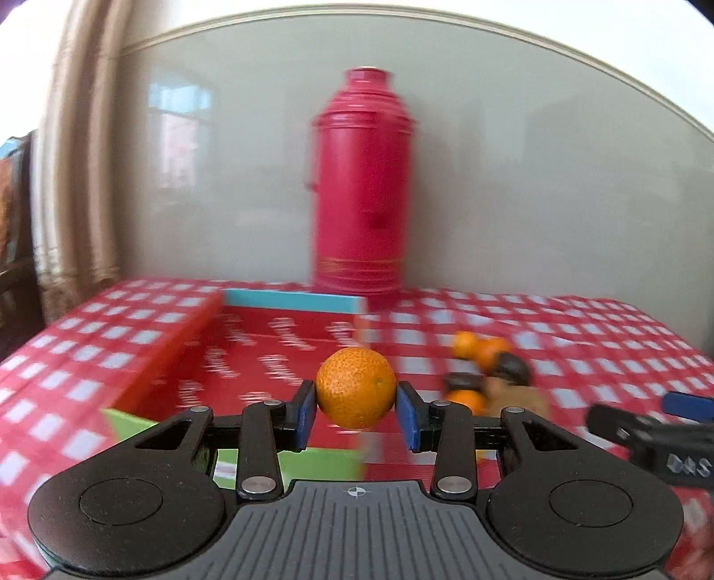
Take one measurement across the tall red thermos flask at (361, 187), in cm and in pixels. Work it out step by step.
Physical size ≈ 13.6 cm
Edge pixels: (312, 184), (407, 191)
Size in pixels = √((407 − 312)² + (191 − 184)²) = 95 px
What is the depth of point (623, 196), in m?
0.532
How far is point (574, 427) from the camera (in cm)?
25.1
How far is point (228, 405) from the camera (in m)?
0.269
